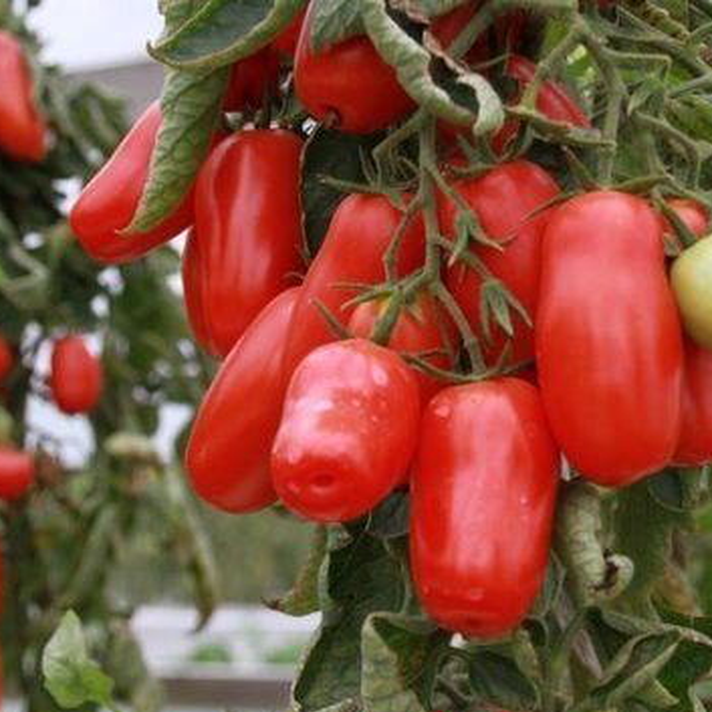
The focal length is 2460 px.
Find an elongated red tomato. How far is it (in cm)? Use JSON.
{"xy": [610, 337], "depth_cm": 72.7}
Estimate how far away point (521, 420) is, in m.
0.74
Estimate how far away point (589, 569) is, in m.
0.74
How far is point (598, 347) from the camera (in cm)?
72.7
